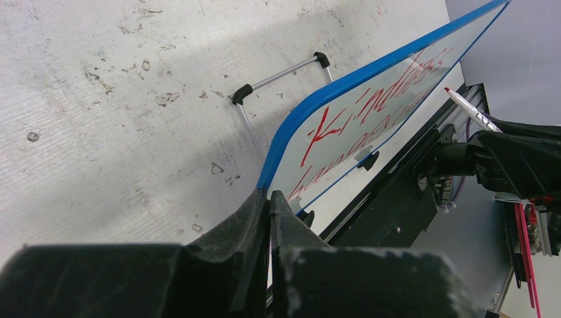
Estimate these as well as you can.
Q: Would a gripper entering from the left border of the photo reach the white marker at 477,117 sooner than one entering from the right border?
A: No.
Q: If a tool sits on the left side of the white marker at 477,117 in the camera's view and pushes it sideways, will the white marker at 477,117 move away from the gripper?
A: Yes.
